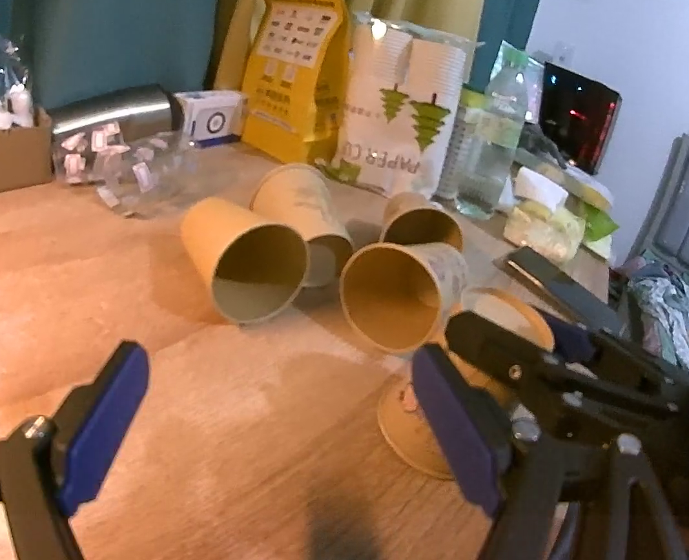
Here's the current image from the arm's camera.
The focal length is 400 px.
distance point <103, 124> to point <289, 509> (inches): 15.6
camera-to-point <321, 462> distance (inches): 7.1
point <400, 176> → point <66, 370> length (inches): 16.7
range to point <580, 163> (inches): 66.0
point <580, 163> / point <316, 490> distance (inches): 80.5
